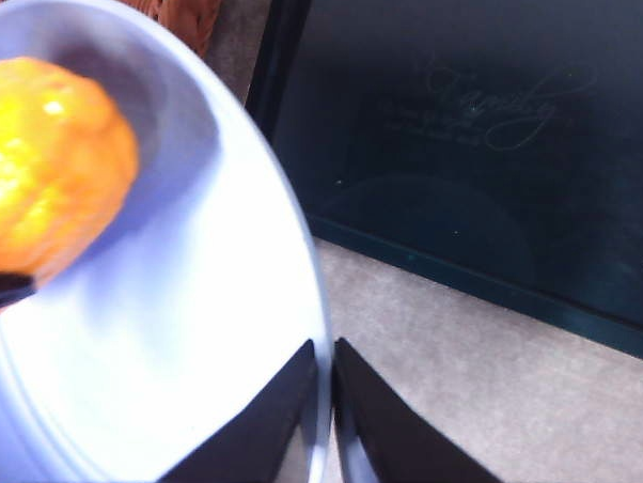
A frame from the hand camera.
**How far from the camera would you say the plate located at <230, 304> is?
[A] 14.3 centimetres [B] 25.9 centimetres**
A

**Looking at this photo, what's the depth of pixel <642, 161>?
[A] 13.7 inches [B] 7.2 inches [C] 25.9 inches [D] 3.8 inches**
B

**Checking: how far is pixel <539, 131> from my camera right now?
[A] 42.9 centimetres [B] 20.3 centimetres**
B

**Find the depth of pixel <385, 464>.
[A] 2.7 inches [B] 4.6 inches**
A

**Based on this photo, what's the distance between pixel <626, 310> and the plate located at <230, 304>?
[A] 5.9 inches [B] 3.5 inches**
A

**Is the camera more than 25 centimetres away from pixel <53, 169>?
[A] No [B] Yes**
A

